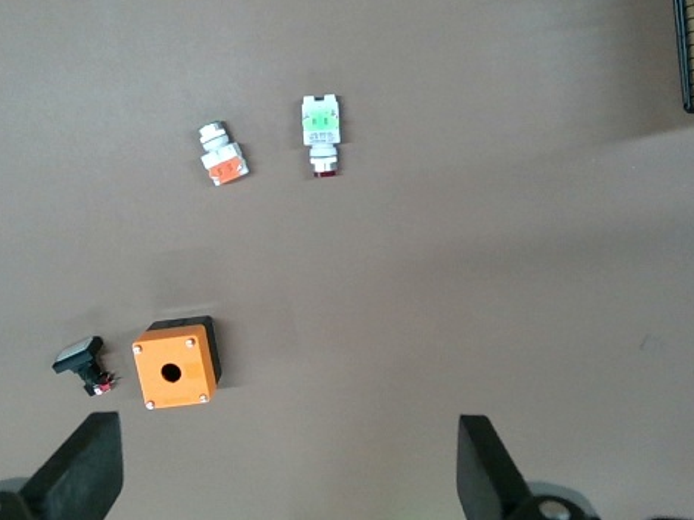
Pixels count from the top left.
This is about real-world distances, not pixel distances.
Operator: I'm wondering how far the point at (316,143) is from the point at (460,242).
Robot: 19.3 centimeters
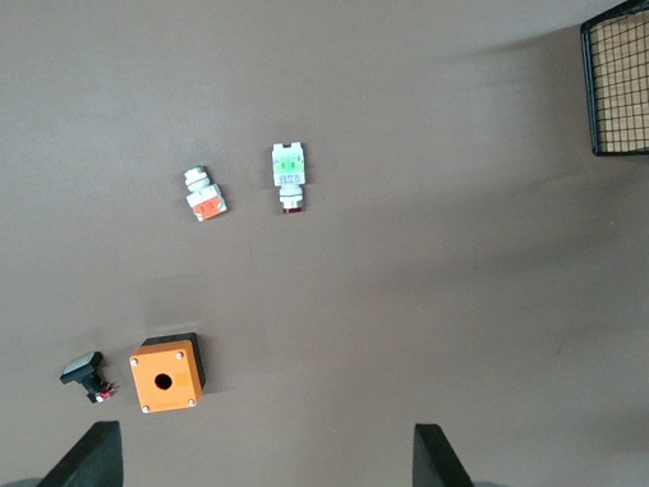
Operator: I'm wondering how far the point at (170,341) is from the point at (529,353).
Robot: 48.0 centimeters
